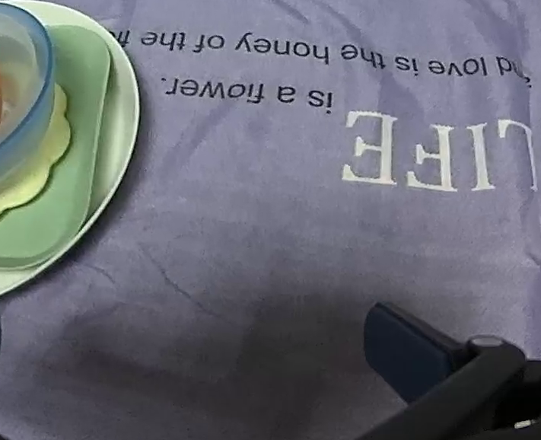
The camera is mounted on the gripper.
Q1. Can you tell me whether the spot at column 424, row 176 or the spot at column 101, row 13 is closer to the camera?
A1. The spot at column 424, row 176 is closer to the camera.

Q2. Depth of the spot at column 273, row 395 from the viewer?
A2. I'd estimate 21.4 centimetres.

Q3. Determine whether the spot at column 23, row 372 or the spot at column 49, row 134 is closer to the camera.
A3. Closer: the spot at column 23, row 372

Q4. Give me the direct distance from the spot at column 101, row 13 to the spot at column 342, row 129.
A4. About 15.4 centimetres, straight-line.

